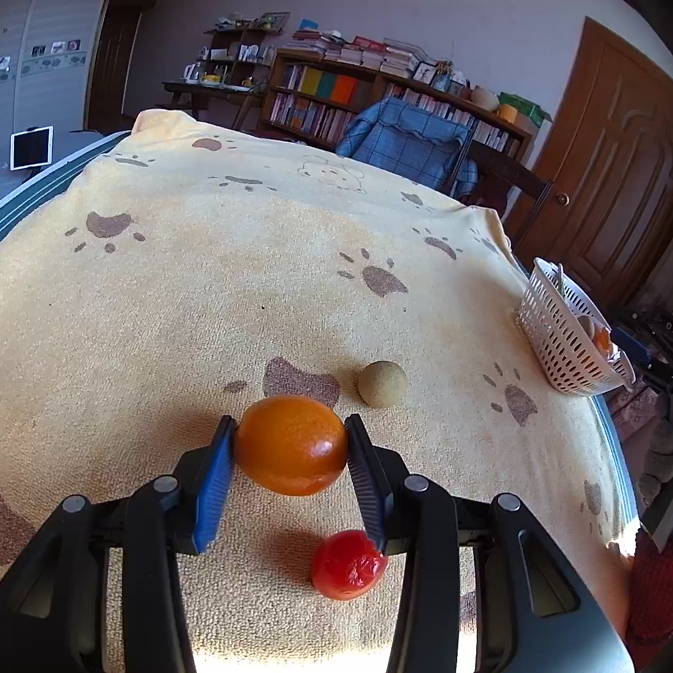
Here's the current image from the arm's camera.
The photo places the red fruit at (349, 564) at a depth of 8.9cm.
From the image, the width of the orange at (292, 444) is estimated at 3.8cm.
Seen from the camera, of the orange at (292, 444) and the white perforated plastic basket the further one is the white perforated plastic basket.
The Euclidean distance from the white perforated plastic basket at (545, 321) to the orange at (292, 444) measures 29.7cm.
